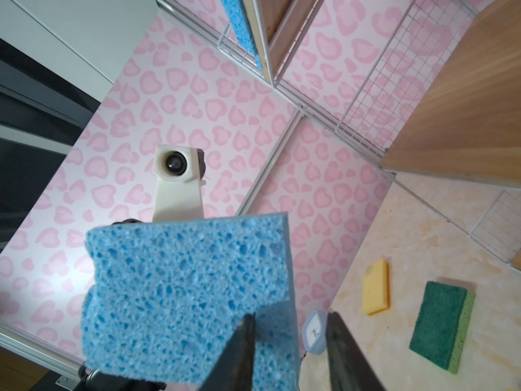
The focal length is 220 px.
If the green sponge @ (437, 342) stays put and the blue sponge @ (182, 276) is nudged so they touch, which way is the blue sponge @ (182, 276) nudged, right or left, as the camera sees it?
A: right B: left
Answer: A
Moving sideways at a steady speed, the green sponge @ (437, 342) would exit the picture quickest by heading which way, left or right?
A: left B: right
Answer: B
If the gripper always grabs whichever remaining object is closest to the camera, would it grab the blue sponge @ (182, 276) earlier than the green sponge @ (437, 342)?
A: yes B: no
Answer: A
